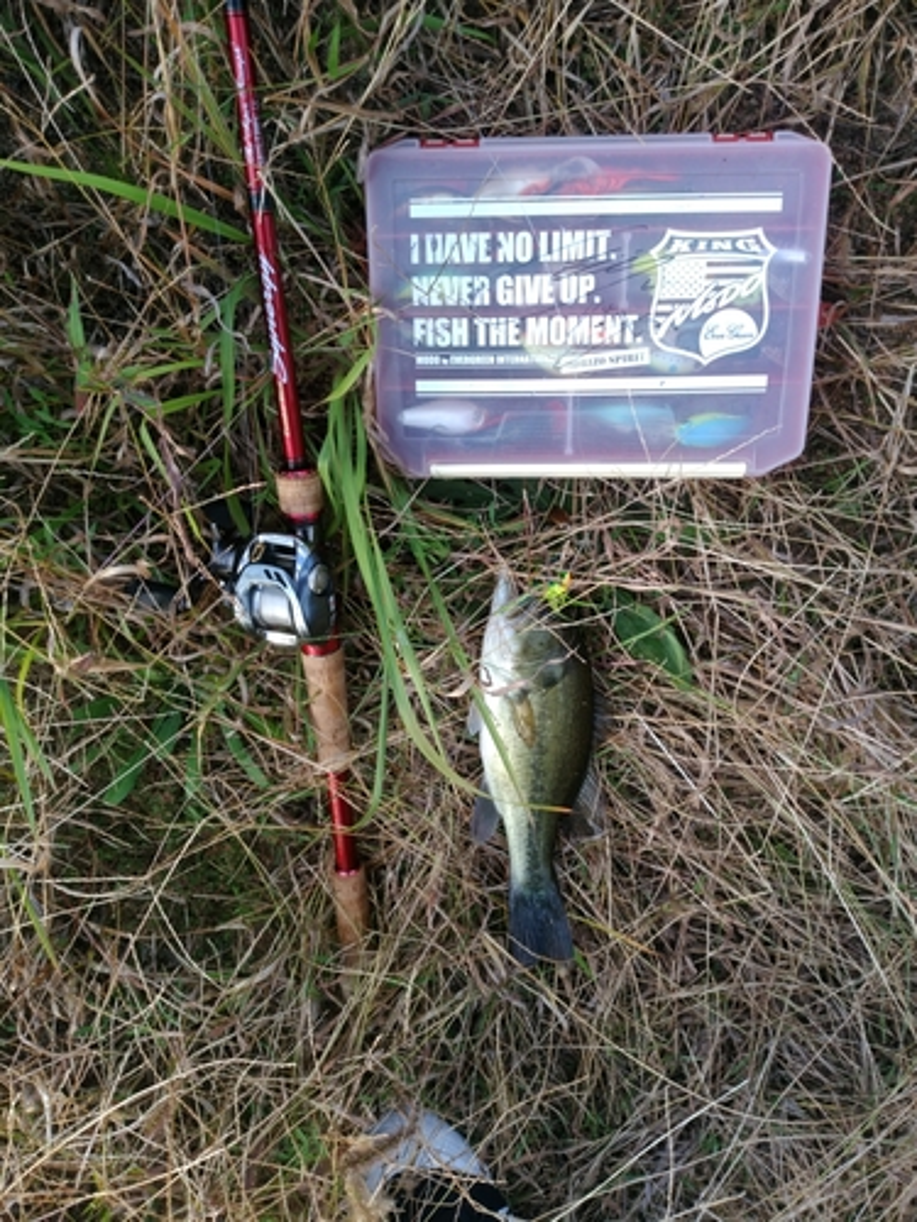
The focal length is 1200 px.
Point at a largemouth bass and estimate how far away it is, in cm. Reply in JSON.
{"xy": [534, 758], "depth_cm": 67.8}
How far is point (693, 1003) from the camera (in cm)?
77.5
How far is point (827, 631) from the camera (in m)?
0.730
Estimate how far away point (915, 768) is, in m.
0.738
